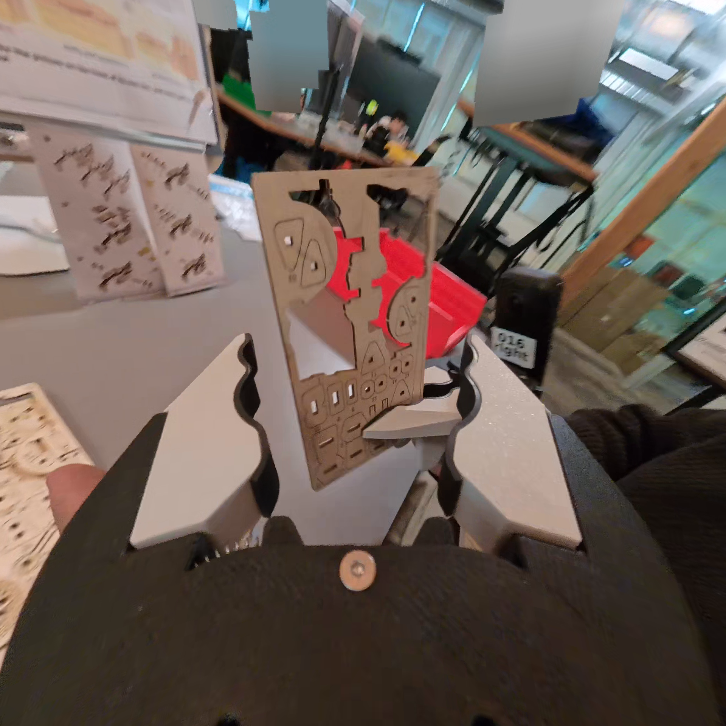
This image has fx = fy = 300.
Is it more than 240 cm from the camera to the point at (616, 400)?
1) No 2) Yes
2
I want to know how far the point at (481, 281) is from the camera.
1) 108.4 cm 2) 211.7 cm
2
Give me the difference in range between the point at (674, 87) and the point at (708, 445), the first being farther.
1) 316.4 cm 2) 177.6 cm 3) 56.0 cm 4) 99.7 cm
1
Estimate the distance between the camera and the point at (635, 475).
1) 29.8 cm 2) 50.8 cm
1
